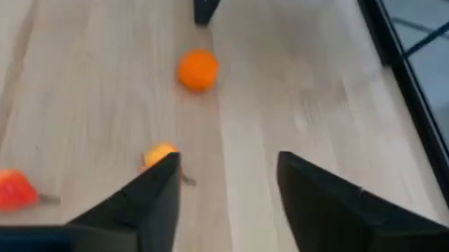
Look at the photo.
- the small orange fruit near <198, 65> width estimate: 41 mm.
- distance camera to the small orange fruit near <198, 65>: 299 mm.
